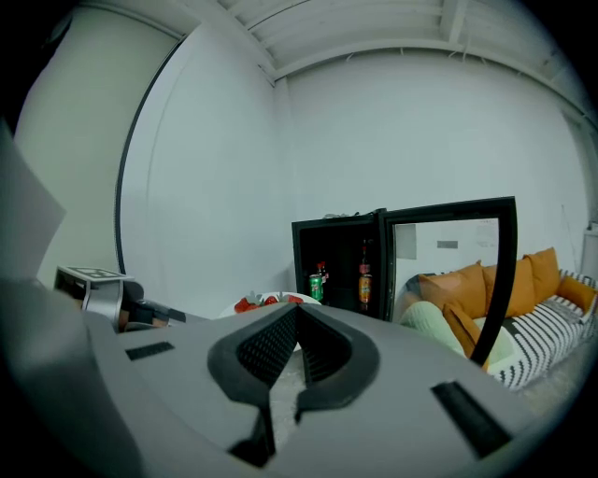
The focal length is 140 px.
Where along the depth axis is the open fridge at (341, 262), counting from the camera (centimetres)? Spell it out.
seventy-three centimetres
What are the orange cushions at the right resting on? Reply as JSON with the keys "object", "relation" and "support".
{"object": "orange cushions", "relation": "on", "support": "sofa"}
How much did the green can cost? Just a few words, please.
Can't tell from the photo.
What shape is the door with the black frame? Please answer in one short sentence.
It is rectangular.
